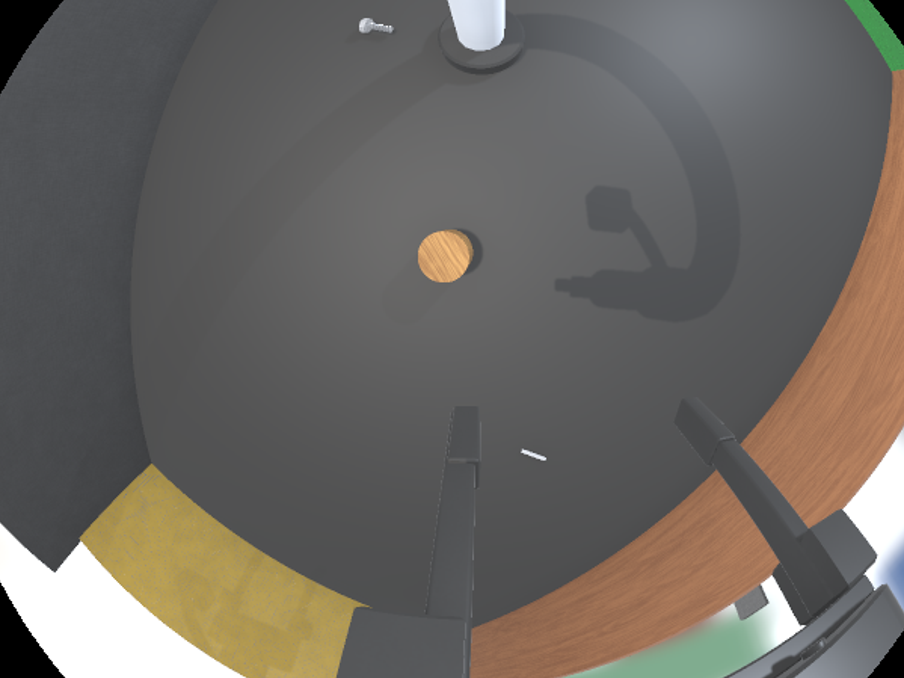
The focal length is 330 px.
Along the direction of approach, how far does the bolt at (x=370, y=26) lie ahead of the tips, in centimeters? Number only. 24.9
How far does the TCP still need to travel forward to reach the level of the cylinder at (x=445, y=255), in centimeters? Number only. 21.5
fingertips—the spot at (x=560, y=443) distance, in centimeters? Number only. 33.9
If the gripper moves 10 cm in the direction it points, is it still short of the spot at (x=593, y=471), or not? Yes.
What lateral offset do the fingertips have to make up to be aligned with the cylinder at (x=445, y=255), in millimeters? left by 69
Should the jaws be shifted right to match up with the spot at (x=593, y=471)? Yes.
